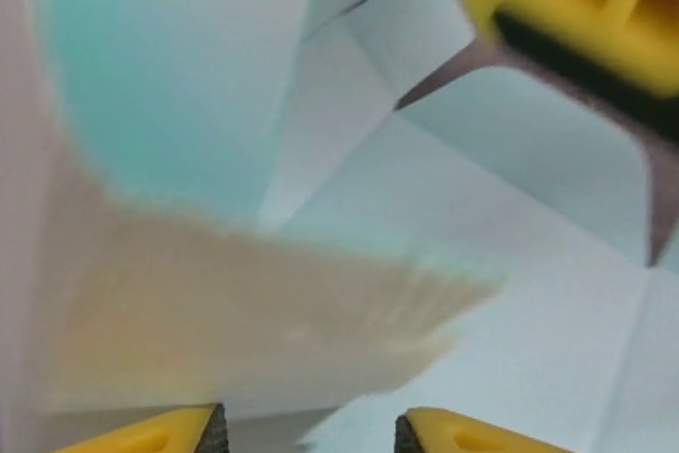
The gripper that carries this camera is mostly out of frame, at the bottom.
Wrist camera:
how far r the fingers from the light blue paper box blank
5.0 cm.
